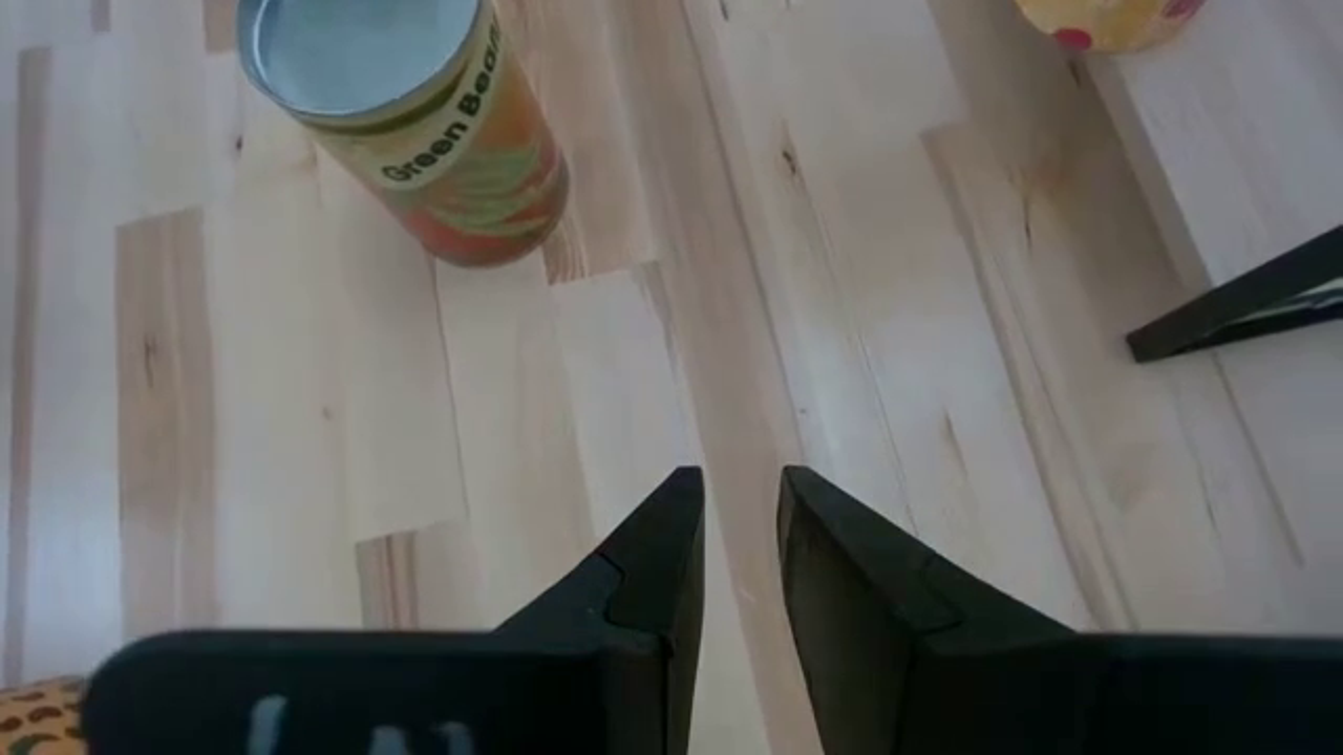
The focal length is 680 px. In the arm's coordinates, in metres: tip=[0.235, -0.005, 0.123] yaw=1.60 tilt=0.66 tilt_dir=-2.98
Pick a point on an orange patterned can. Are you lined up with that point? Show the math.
Orange patterned can: at (393, 72)
Where the gripper would land, going straight down: (750, 548)
Gap right in the image ≈ -0.087 m
Gap up in the image ≈ 0.112 m
Image right, in the arm's axes = (cos(yaw), sin(yaw)) = (cos(1.60), sin(1.60)) = (-0.029, 1.000)
Image up, in the arm's axes = (-sin(yaw), cos(yaw)) = (-1.000, -0.029)
Move = gap right × image right + gap up × image up = -0.087 × (-0.029, 1.000) + 0.112 × (-1.000, -0.029) = (-0.109, -0.090) m
Goal = tip + move = (0.235, -0.005) + (-0.109, -0.090) = (0.126, -0.095) m
Distance to move = √((-0.109)² + (-0.090)²) = 0.141 m
Lined up (within 0.02 m)? 0.141 ≥ 0.02, so no
